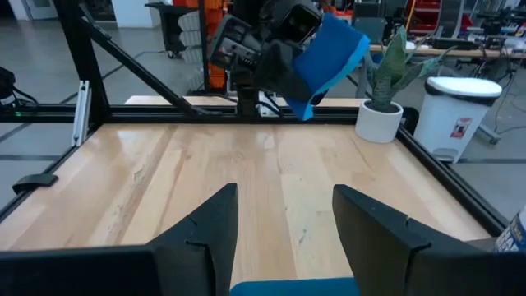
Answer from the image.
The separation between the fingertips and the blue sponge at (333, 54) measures 20cm.
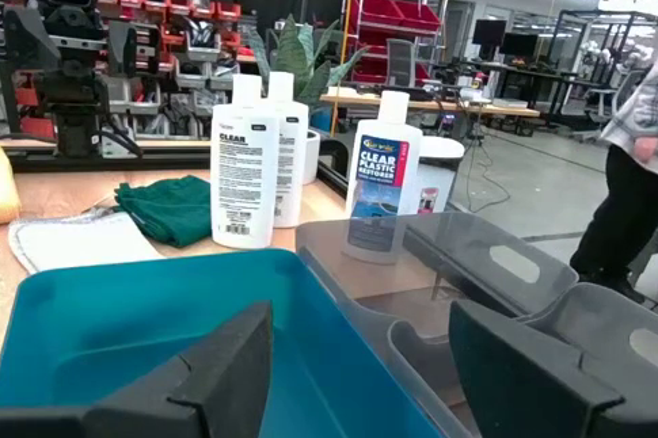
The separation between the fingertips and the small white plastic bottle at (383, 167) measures 35cm.
